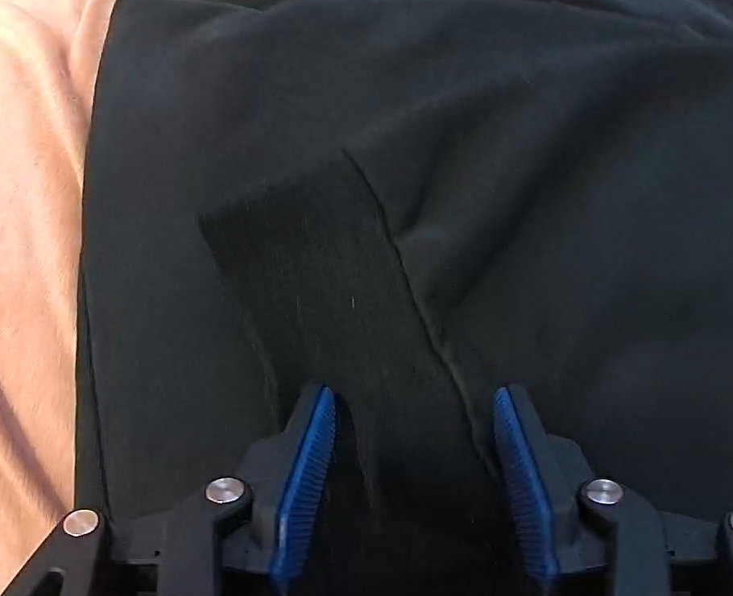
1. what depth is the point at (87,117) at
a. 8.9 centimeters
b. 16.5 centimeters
b
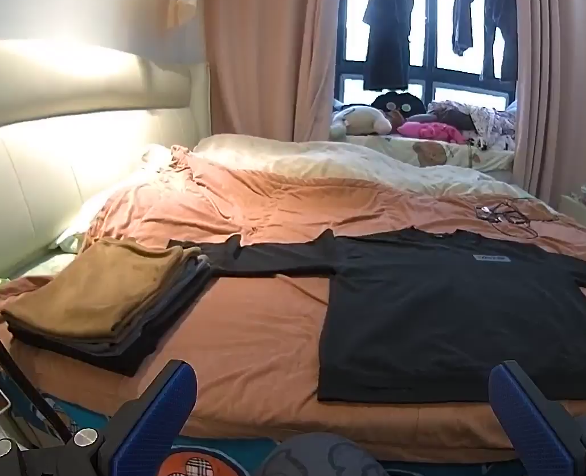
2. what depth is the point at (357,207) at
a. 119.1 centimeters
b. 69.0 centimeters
a
